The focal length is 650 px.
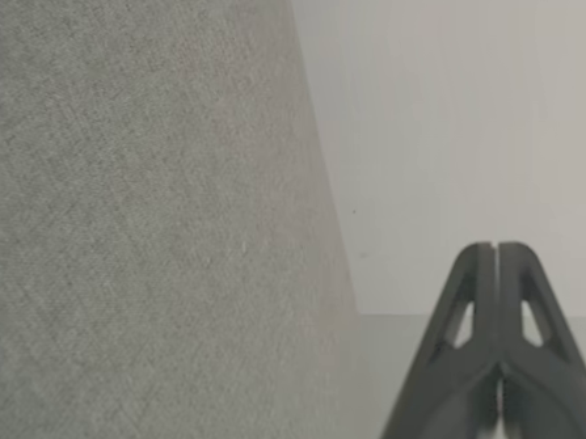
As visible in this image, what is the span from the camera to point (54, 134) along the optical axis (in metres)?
0.20

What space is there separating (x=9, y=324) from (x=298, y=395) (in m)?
0.22

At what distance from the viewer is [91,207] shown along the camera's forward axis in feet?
0.70

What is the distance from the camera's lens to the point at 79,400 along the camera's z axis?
21.4 cm

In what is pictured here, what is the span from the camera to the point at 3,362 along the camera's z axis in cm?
18.8

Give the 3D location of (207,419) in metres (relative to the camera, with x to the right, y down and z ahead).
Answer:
(-0.031, 0.078, 0.281)

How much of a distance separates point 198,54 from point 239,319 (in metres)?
0.12

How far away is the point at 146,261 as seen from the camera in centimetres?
23.9

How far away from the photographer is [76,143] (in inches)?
8.07

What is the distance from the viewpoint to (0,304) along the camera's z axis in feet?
0.61

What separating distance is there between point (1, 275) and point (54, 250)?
0.02 m

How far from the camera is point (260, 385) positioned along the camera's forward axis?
1.075ft

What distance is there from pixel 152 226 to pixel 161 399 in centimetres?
6.1

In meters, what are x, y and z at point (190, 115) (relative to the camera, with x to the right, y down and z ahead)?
(-0.038, -0.041, 0.262)

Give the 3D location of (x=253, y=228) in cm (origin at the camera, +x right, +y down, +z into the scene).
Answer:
(-1.7, 0.3, 31.6)

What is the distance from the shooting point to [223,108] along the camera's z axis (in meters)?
0.29
